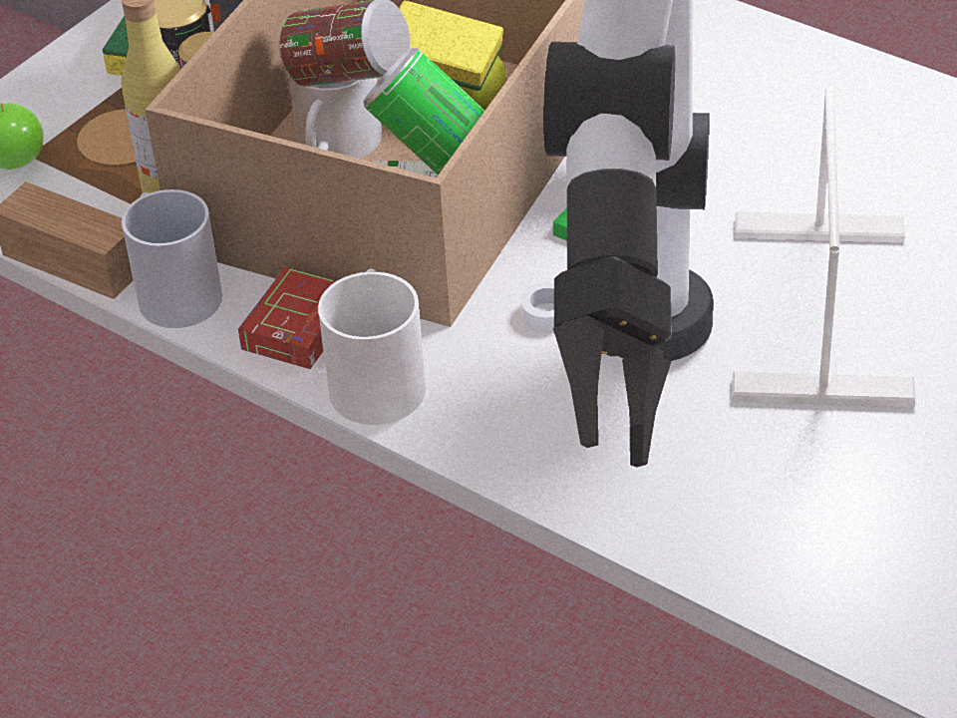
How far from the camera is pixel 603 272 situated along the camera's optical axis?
1.535 meters

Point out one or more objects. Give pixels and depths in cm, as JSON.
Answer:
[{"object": "block", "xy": [65, 239], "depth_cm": 209.7}, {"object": "box", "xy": [287, 319], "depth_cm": 204.3}]

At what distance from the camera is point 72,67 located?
239.2 cm

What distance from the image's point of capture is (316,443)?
119.28 inches

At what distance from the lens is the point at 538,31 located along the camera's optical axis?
231.1cm

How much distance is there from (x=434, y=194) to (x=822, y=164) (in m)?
0.380

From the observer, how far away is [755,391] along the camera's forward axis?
6.461 feet

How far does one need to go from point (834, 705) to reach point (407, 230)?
981 millimetres

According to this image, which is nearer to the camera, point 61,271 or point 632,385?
point 632,385

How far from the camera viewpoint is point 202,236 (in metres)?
2.033

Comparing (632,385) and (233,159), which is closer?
(632,385)

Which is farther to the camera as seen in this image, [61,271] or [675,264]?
[61,271]

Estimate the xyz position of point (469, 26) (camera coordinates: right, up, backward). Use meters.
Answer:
(-0.009, 0.333, -2.236)

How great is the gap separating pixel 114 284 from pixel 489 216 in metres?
0.361

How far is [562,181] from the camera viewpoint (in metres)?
2.212

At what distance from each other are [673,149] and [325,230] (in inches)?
14.32

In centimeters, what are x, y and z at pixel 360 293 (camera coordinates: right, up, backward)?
(-10.5, 5.8, -198.2)

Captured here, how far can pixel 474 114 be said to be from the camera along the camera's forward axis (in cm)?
205.8
